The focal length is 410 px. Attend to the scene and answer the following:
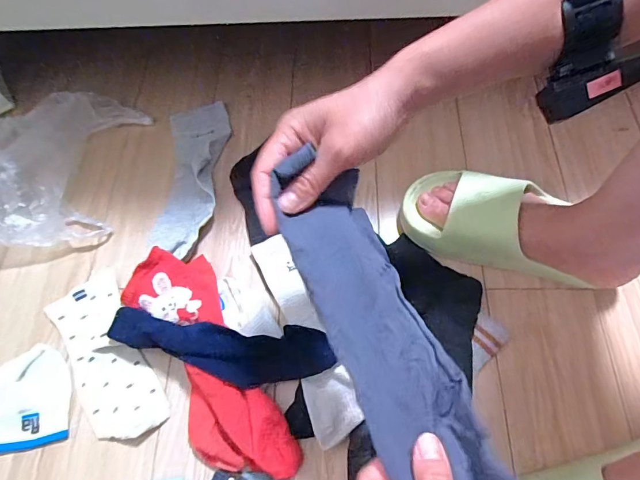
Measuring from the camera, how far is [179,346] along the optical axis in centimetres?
42.5

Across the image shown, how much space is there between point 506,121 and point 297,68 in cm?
29.6

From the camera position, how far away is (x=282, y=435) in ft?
1.354

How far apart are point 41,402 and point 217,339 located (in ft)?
0.714

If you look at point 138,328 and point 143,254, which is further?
point 143,254

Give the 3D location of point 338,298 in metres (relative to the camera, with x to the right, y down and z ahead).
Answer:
(0.013, 0.041, 0.285)

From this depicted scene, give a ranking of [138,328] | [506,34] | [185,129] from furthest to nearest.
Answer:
1. [185,129]
2. [138,328]
3. [506,34]

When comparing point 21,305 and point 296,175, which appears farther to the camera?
point 21,305

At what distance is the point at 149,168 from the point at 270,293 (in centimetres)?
26.3

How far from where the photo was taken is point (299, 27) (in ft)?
1.572

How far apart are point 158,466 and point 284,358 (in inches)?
6.78

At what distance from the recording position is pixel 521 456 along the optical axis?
1.363 ft

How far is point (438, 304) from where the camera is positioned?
1.541ft

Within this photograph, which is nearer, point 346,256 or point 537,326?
point 346,256

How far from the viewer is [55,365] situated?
468 mm

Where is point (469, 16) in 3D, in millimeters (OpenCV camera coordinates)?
(108, -162, 296)

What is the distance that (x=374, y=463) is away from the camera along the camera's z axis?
0.268m

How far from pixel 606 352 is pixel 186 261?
1.646 feet

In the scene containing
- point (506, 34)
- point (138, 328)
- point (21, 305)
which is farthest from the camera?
point (21, 305)

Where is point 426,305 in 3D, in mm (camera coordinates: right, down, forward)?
(123, 76, 470)

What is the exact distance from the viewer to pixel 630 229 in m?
0.371

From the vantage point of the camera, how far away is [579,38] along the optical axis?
0.956 feet

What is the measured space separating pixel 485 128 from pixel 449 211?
0.553 ft
